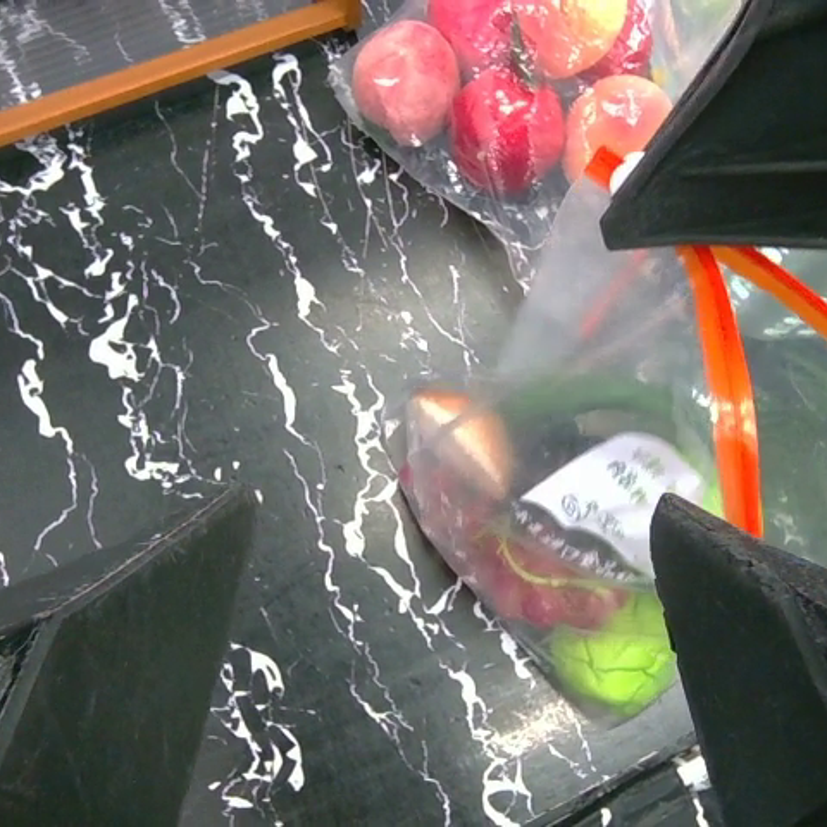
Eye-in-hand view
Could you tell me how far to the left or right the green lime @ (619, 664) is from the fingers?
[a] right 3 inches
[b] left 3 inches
[a]
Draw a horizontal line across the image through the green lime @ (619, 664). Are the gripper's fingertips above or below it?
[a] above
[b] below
[a]
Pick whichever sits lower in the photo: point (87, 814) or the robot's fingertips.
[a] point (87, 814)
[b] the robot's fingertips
[a]
